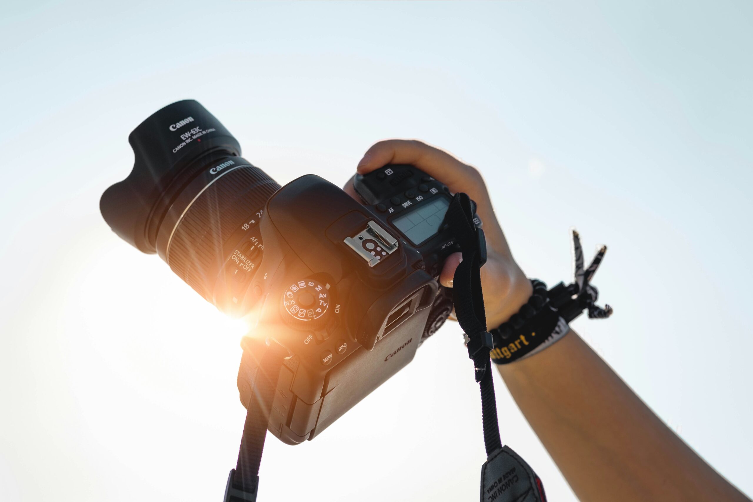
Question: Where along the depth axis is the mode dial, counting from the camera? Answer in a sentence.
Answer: That's 24.6 centimetres.

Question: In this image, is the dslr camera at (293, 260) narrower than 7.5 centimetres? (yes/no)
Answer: No.

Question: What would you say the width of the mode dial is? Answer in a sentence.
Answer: I'd say 1.9 centimetres.

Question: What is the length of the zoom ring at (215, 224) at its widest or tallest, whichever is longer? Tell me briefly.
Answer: 7.0 centimetres.

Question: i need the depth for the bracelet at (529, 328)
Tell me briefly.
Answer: Maybe 37.9 centimetres.

